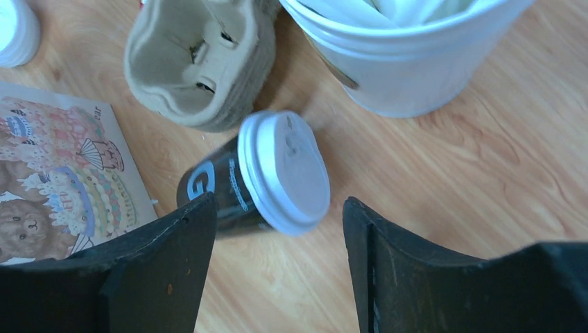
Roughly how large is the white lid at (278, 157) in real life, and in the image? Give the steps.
Physical span: about 8.3 cm
Edges: (261, 111), (306, 231)
Span in the image = sqrt((306 - 261)^2 + (231 - 111)^2) = 128 px
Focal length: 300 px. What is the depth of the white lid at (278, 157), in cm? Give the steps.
Depth = focal length * physical span / span in the image = 300 * 8.3 / 128 = 19.5 cm
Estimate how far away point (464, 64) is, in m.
0.133
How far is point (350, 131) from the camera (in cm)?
24.3
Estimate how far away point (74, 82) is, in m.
0.354
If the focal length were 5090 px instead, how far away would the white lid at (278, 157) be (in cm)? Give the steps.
Depth = focal length * physical span / span in the image = 5090 * 8.3 / 128 = 330.1 cm
